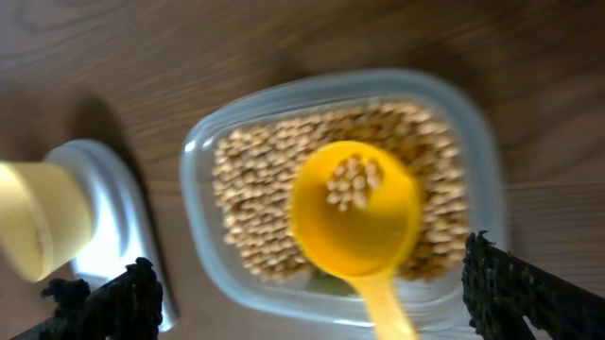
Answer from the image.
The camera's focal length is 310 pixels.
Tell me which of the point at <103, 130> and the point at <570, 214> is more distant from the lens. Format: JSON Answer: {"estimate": "point at <103, 130>"}
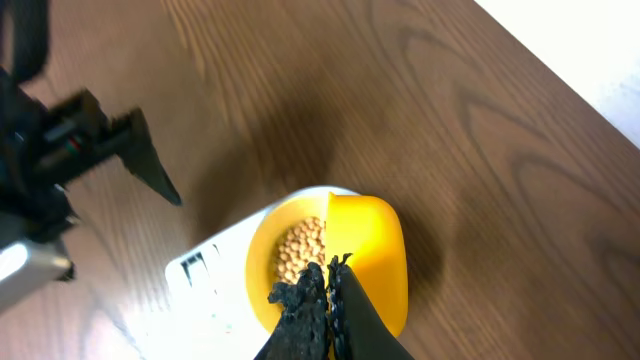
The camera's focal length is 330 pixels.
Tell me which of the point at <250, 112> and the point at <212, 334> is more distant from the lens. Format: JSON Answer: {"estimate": "point at <250, 112>"}
